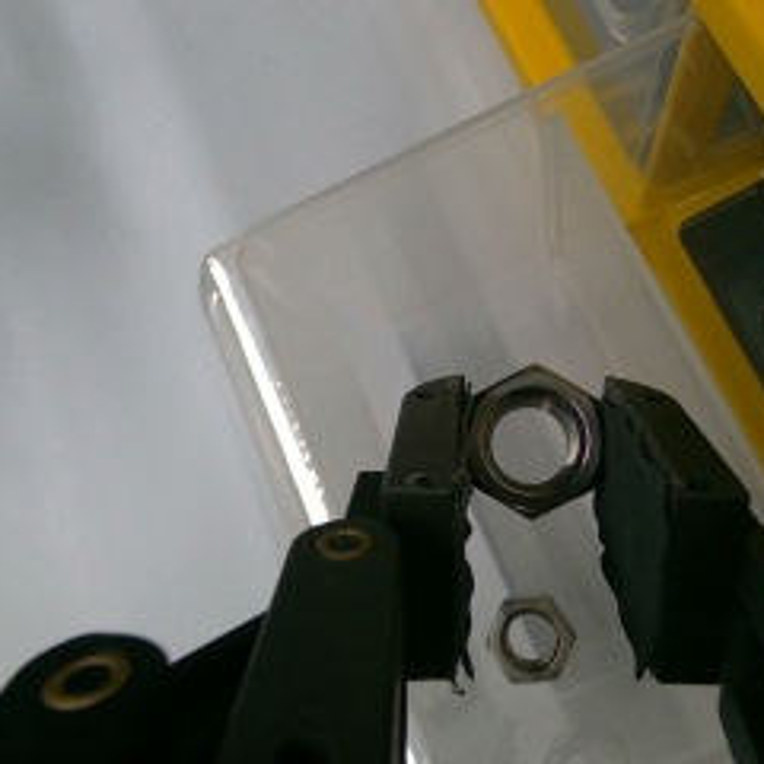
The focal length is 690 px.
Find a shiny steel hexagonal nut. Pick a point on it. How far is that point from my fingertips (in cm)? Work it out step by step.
Where the fingertips would meet: pixel (518, 422), depth ≈ 11.2 cm
Shiny steel hexagonal nut: pixel (533, 389), depth ≈ 11.7 cm
Forward = object depth − fingertip depth = 11.7 − 11.2 = 0.5 cm
Right of the fingertips ≈ 0.3 cm
Down from the fingertips ≈ -0.5 cm
Straight-line distance = √(forward² + right² + down²) = √(0.5² + 0.3² + (-0.5)²) = 0.8 cm
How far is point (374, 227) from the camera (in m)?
0.155
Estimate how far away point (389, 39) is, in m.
0.263
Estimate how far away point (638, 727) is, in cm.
20.1
